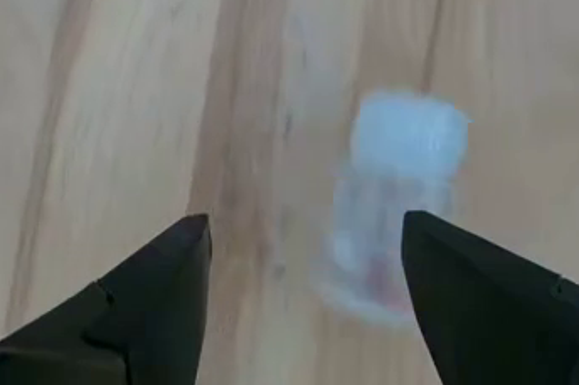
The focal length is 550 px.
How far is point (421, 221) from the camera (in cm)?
10.0
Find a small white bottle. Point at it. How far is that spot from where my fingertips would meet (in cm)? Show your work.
Where the fingertips would meet: at (307, 230), depth ≈ 11.0 cm
Small white bottle: at (408, 137), depth ≈ 17.7 cm
Ahead = object depth - fingertip depth = 17.7 - 11.0 = 6.7 cm
Right of the fingertips ≈ 3.9 cm
Down from the fingertips ≈ -1.8 cm
Distance = √(ahead² + right² + down²) = √(6.7² + 3.9² + (-1.8)²) = 8.0 cm
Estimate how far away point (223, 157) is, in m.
0.173
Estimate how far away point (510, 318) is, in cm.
6.9
